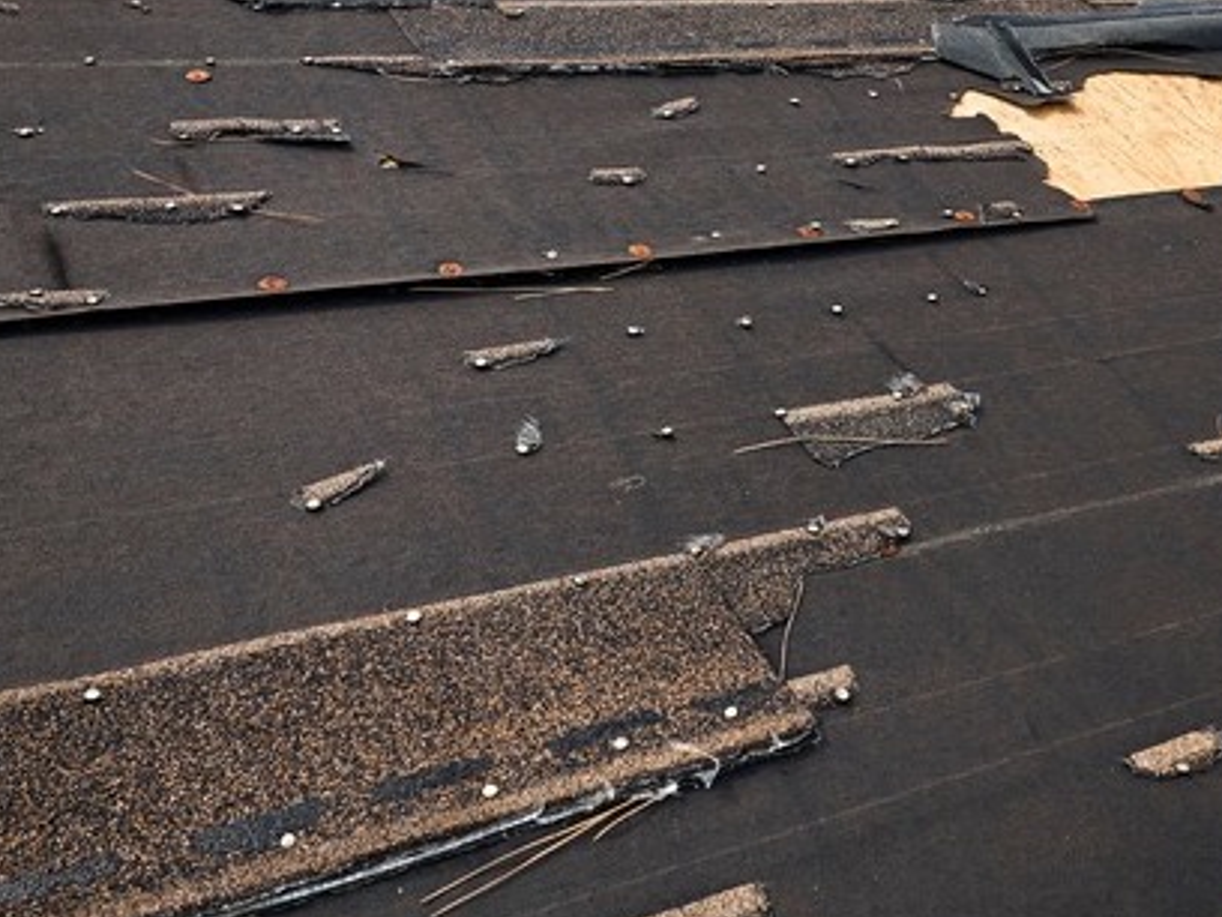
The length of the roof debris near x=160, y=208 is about 0.29 m.
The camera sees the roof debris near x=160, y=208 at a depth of 2.56 m.
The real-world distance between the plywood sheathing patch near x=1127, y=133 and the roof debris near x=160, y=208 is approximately 1.58 m.
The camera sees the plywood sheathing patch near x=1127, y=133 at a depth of 3.24 m.
